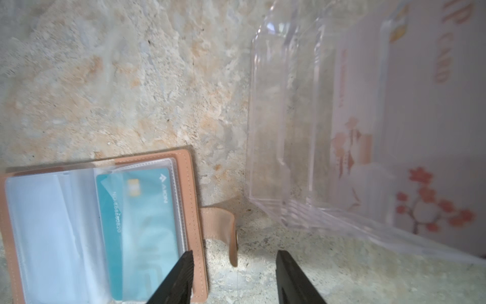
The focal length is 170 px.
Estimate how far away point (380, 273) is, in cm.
12.0
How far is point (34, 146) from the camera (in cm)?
13.8
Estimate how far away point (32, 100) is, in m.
0.14
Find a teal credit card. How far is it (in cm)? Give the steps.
Position in the image: (134, 193)
Opposite edges: (104, 239), (176, 231)
Apparent size = sqrt((176 - 104)^2 + (239 - 231)^2) = 72 px
Actual size: about 5.6 cm
Depth = focal length * actual size / apparent size = 170 * 5.6 / 72 = 13.2 cm
